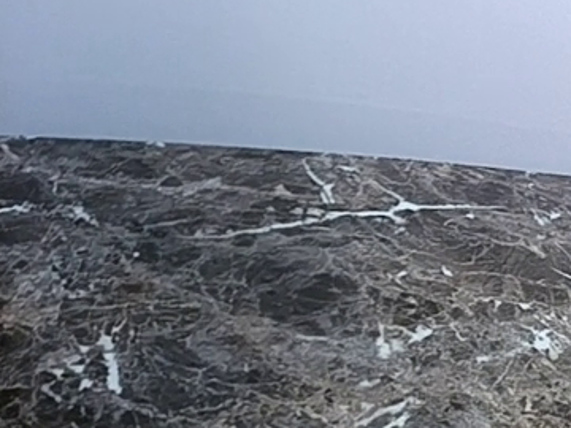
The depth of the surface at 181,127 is 49.0 cm.
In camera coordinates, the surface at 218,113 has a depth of 49.0 cm.
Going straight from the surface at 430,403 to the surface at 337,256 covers 12.8 cm.
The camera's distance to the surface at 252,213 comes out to 39.3 cm.
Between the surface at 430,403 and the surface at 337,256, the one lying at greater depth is the surface at 337,256.
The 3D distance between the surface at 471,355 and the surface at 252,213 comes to 18.2 cm.
